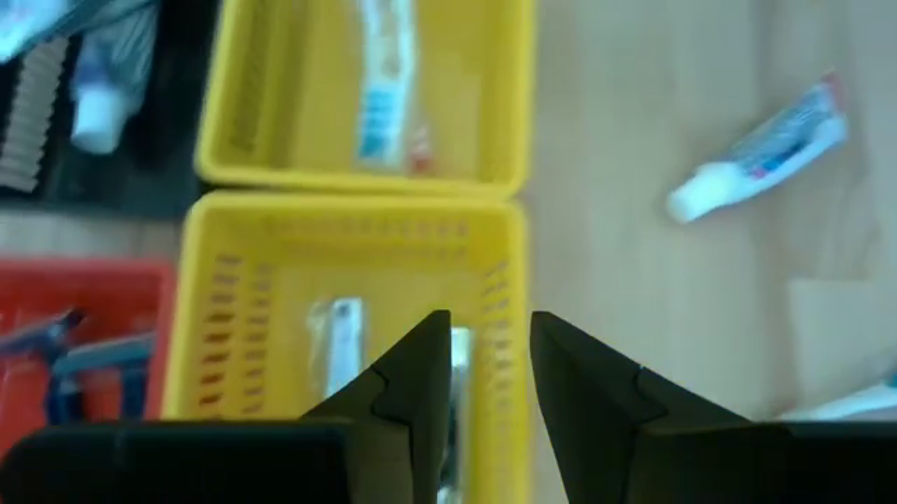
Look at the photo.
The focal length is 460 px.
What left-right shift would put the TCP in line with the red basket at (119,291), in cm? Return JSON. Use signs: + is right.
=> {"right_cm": -13.3}
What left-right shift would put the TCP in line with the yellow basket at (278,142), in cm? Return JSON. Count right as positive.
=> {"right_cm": -8.6}
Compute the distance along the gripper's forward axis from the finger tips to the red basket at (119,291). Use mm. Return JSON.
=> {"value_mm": 54}
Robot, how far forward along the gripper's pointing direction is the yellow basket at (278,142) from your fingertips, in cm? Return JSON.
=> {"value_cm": 10.5}
